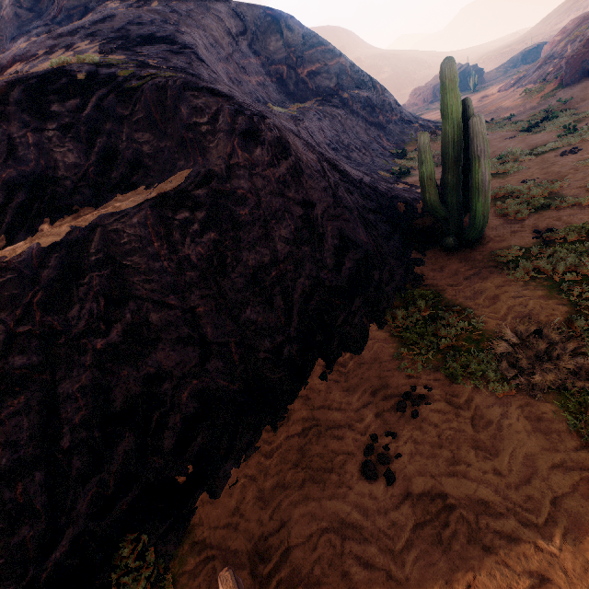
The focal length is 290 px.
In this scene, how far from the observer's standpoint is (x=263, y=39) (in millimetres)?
19484

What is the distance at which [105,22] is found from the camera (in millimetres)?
12703

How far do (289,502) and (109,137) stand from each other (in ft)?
25.1

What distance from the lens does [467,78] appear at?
59.7 m

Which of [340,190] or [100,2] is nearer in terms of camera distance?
[340,190]

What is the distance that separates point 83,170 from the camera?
237 inches

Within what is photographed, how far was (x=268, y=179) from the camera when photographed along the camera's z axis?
5945 mm

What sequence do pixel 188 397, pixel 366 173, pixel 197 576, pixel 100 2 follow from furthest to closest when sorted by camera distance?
pixel 100 2 → pixel 366 173 → pixel 188 397 → pixel 197 576

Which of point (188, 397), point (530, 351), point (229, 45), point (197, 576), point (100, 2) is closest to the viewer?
point (197, 576)

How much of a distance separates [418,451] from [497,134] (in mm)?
20343

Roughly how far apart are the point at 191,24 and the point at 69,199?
48.7 ft

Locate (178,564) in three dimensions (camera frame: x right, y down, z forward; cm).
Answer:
(-137, 319, 348)

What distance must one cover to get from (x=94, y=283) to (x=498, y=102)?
37135 mm

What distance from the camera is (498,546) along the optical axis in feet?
9.18

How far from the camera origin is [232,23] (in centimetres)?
1766

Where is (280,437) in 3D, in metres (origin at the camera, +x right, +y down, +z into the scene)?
(-0.22, 2.17, 4.47)

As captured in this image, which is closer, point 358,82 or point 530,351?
point 530,351

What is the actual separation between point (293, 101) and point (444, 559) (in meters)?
22.4

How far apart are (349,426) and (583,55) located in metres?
29.7

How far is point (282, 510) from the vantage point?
3.59 metres

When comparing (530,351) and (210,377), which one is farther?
(210,377)

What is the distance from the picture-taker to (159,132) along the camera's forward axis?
648cm

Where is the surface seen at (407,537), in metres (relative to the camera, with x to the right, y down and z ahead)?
(1.17, 2.51, 3.04)
